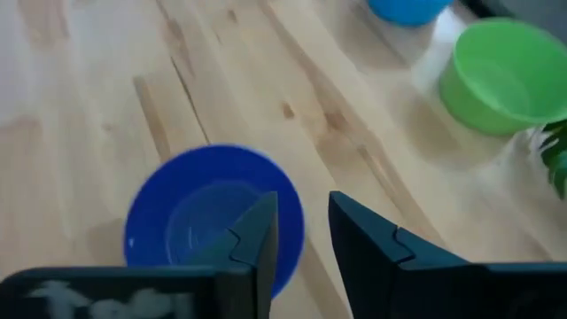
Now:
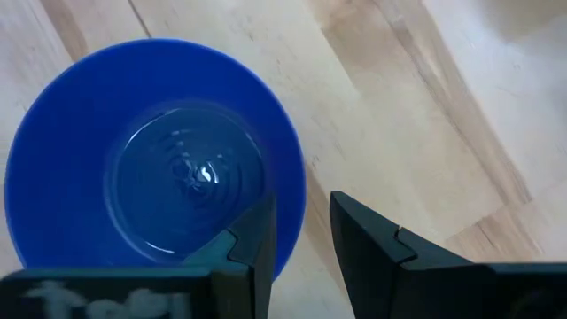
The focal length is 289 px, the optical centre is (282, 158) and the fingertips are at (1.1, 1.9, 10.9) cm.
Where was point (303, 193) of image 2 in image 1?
[302, 238]
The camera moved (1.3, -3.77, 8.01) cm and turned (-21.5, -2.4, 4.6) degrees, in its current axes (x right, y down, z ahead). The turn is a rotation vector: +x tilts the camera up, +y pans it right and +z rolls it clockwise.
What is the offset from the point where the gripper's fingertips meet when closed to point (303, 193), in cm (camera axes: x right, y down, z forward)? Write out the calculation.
In image 1: (302, 238)
Lens distortion: small
Corrected for the turn = (302, 238) rotated by (21.5, 2.4, -4.6) degrees = (315, 125)
Shift in y = 125 - 193 = -68 px
Pixels from centre = 125 - 158 = -33 px
Depth = (focal length × move down - pixels from centre × move ahead) / shift = (289 × (-3.77) - (-33) × 8.01) / (-68) = (-1089.53 - (-264.33)) / (-68) = -825.2 / (-68) = 12.1 cm
Right of the camera = (x - centre x) × depth / focal length = (303 - 282) × 12.1 / 289 = 0.9 cm
Down from the camera = (y - centre y) × depth / focal length = (193 - 158) × 12.1 / 289 = 1.5 cm
From the fingertips = (right, down, depth) - fingertips = (0.9, 1.5, 12.1) - (1.1, 1.9, 10.9) = (-0.2, -0.4, 1.2) cm
If I closed now, would that point be between the fingertips? maybe
